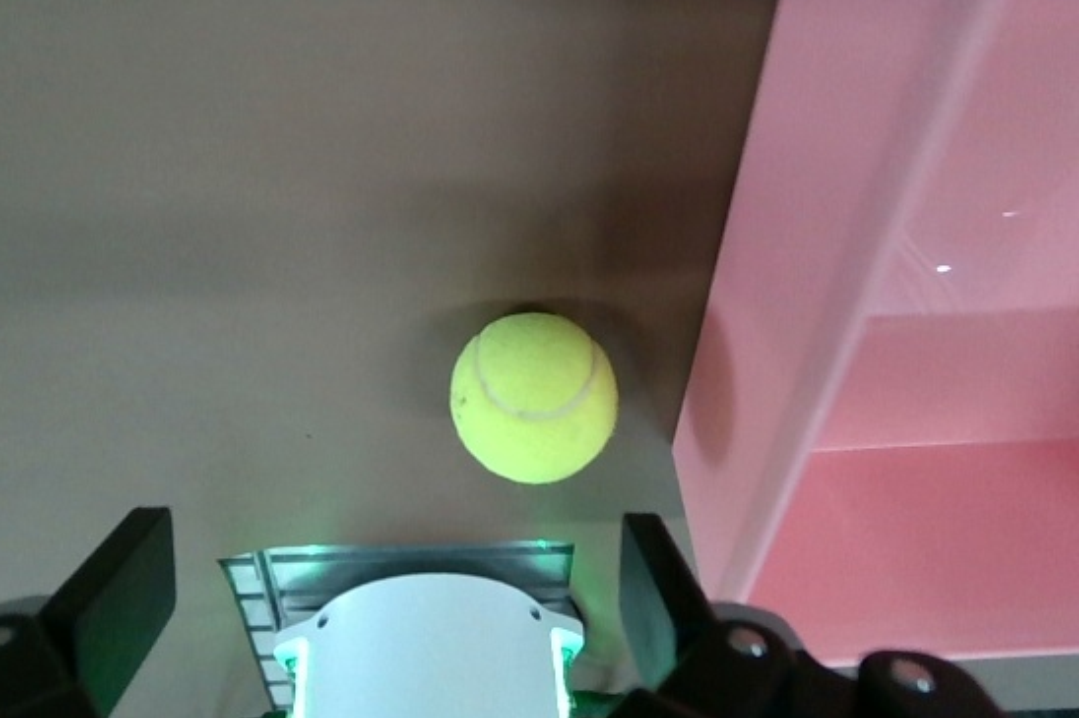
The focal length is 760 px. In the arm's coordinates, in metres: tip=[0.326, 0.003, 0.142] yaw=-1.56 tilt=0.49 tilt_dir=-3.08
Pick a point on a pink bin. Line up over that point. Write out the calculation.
Pink bin: at (879, 427)
Where the gripper would land: (407, 200)
Offset right in the picture ~ 0.221 m
Offset up in the picture ~ -0.135 m
Picture right, in the arm's axes = (cos(yaw), sin(yaw)) = (cos(-1.56), sin(-1.56)) = (0.011, -1.000)
Picture up, in the arm's axes = (-sin(yaw), cos(yaw)) = (1.000, 0.011)
Move = offset right * picture right + offset up * picture up = 0.221 * (0.011, -1.000) + (-0.135) * (1.000, 0.011) = (-0.133, -0.222) m
Target = tip + move = (0.326, 0.003) + (-0.133, -0.222) = (0.193, -0.219) m
Length of the move = sqrt((-0.133)**2 + (-0.222)**2) = 0.259 m
Lined up before the move (within 0.02 m)? 0.259 >= 0.02, so no
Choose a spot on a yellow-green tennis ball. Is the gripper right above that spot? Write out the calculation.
Yellow-green tennis ball: at (534, 398)
Where the gripper would land: (407, 200)
Offset right in the picture ~ 0.042 m
Offset up in the picture ~ -0.052 m
Picture right, in the arm's axes = (cos(yaw), sin(yaw)) = (cos(-1.56), sin(-1.56)) = (0.011, -1.000)
Picture up, in the arm's axes = (-sin(yaw), cos(yaw)) = (1.000, 0.011)
Move = offset right * picture right + offset up * picture up = 0.042 * (0.011, -1.000) + (-0.052) * (1.000, 0.011) = (-0.052, -0.043) m
Target = tip + move = (0.326, 0.003) + (-0.052, -0.043) = (0.274, -0.040) m
Length of the move = sqrt((-0.052)**2 + (-0.043)**2) = 0.067 m
Lined up (within 0.02 m)? 0.067 >= 0.02, so no
